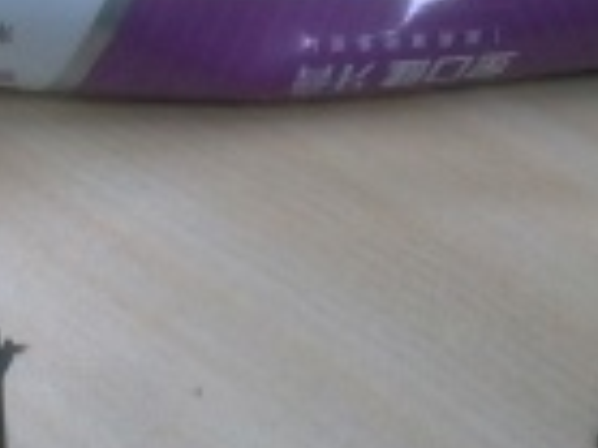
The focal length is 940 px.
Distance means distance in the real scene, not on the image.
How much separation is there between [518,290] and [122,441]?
0.211 feet

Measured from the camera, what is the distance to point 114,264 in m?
0.141

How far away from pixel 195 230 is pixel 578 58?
6.9 cm

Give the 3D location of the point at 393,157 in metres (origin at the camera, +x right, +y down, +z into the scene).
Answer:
(0.015, -0.011, 0.159)

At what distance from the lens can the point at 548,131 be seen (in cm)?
16.5

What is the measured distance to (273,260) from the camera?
0.474 feet

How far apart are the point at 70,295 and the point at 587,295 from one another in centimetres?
7.9

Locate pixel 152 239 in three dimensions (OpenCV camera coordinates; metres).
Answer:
(-0.023, 0.002, 0.145)

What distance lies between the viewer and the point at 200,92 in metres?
0.153

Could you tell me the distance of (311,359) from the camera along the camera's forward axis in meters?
0.135

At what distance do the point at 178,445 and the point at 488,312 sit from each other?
51 millimetres

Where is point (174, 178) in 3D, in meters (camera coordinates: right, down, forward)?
(-0.020, -0.007, 0.152)

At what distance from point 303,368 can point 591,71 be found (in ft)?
0.263

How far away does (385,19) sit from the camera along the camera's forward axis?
15.0 centimetres

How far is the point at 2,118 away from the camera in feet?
0.511

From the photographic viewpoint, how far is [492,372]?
13.7 centimetres

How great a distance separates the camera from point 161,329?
13.6 centimetres

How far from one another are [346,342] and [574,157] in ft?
0.178
